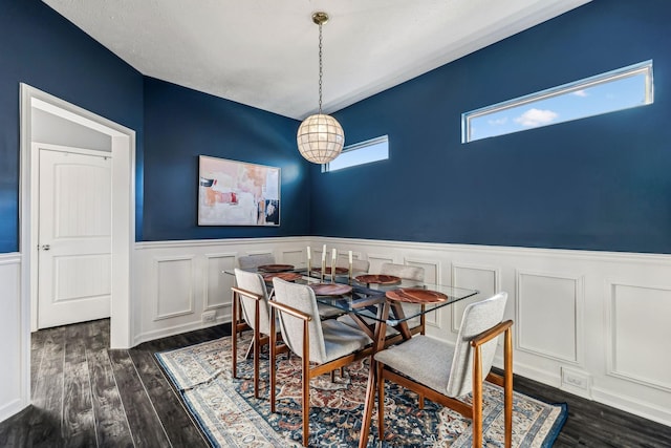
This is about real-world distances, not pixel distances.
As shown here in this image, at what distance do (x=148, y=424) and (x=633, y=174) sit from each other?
11.6ft

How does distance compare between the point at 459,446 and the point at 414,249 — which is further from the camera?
the point at 414,249

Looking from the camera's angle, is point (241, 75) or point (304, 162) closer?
point (241, 75)

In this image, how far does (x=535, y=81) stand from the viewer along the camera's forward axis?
8.02 feet

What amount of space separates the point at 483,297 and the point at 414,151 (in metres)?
1.65

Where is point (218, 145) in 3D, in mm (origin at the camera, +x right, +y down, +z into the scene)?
(-1483, -998, 3785)

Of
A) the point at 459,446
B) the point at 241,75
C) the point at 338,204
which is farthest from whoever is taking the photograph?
the point at 338,204

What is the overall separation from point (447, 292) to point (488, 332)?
0.75m

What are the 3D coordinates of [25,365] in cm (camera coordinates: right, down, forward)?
(-210, 96, 202)

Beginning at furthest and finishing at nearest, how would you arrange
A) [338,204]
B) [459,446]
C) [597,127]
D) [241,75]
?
[338,204] → [241,75] → [597,127] → [459,446]

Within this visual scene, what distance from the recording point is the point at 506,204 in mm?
2609

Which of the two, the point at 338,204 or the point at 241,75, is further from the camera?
the point at 338,204

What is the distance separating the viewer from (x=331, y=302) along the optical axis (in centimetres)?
193

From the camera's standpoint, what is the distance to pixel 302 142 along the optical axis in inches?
101

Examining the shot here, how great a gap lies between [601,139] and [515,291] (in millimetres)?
1291

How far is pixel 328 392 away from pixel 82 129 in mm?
4248

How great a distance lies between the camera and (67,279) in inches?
143

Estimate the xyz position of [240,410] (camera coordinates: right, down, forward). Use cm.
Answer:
(-64, 125, 200)

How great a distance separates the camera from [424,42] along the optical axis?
2.68 metres

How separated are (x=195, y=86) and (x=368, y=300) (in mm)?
3216

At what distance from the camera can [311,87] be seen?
3582 millimetres

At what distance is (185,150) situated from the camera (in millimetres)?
3523

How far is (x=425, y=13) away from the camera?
229cm
